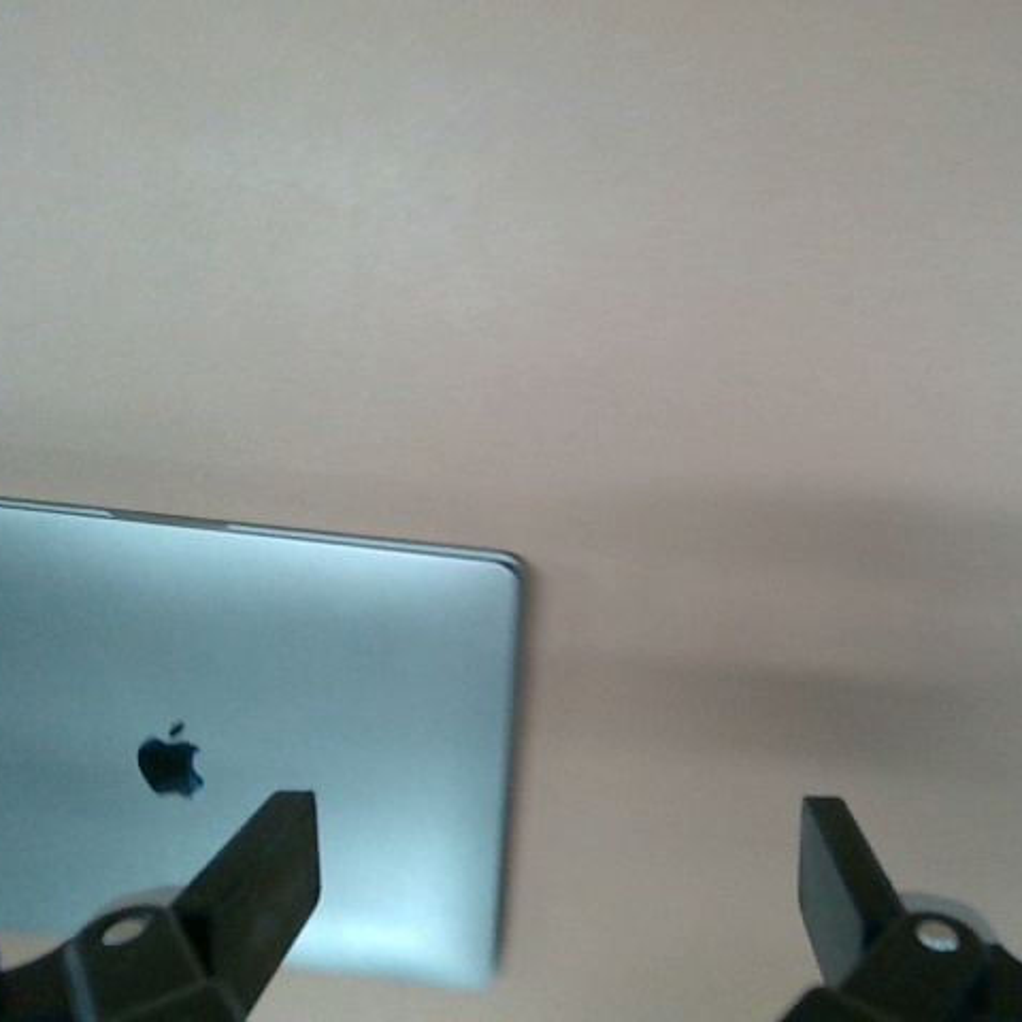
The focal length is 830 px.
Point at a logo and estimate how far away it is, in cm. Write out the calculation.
Location: (162, 761)
Endpoints: (158, 740), (190, 798)
Apparent size = sqrt((190 - 158)^2 + (798 - 740)^2) = 66 px
Physical size: about 3.0 cm
Distance from the camera = focal length * physical size / apparent size = 830 * 3.0 / 66 = 37.7 cm
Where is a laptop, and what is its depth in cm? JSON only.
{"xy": [150, 671], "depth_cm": 35.8}
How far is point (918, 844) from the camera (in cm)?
36.6
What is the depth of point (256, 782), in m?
0.366
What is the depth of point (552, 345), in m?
0.332
